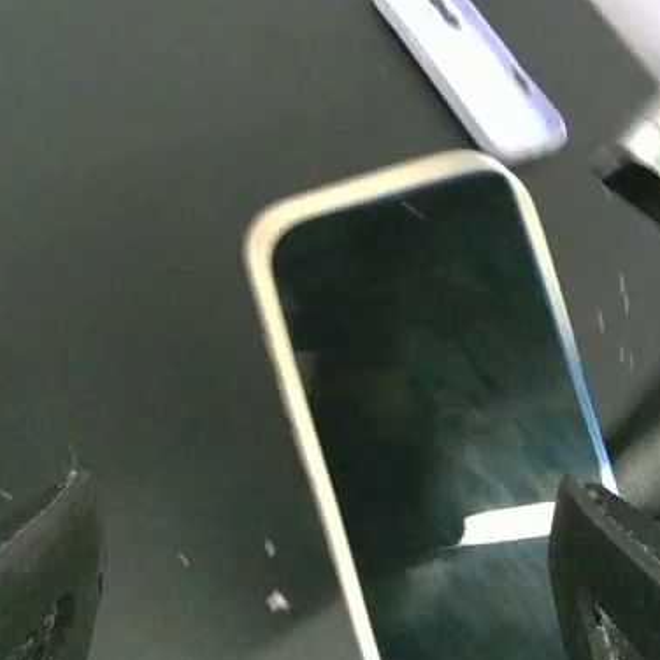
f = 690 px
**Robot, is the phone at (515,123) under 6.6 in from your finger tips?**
no

